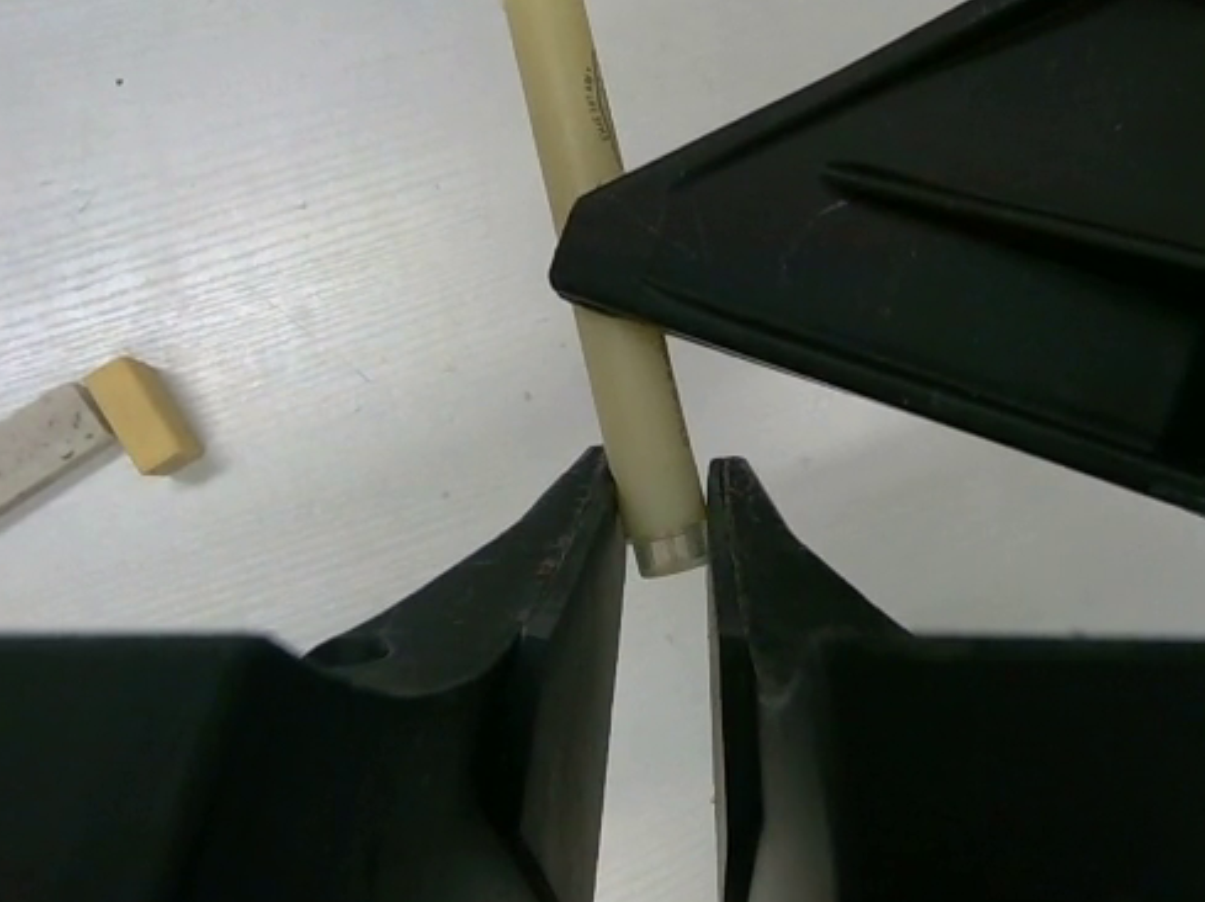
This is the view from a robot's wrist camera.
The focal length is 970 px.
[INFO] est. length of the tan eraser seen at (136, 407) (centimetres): 3.4
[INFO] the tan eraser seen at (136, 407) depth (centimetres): 26.5
